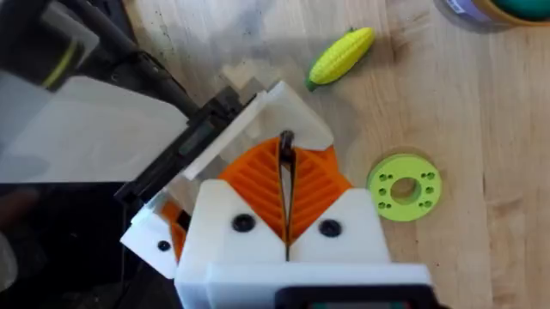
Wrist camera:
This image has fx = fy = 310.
From this vantage point, how far off is pixel column 534, row 86?
[A] 14 inches
[B] 67 inches
[C] 31 inches
[D] 145 inches
A
Please give distance of pixel column 138, row 81 from pixel column 534, row 86.
[A] 28 inches
[B] 17 inches
B
Can you tell how far pixel column 112, row 34 is from the camera?
[A] 18 inches
[B] 12 inches
[C] 8 inches
C
Pixel column 345, row 144 — depth?
[A] 16 inches
[B] 6 inches
[C] 10 inches
A
Which is more close to camera, pixel column 138, row 81 or pixel column 50, row 67?
[A] pixel column 50, row 67
[B] pixel column 138, row 81
A
Can you tell how far pixel column 200, row 265 is from the camera?
[A] 52 inches
[B] 11 inches
[C] 5 inches
[D] 24 inches
C
If I drew a straight line from pixel column 200, row 265 to pixel column 345, row 144, how long would it be?
[A] 4 inches
[B] 12 inches
[C] 7 inches
B
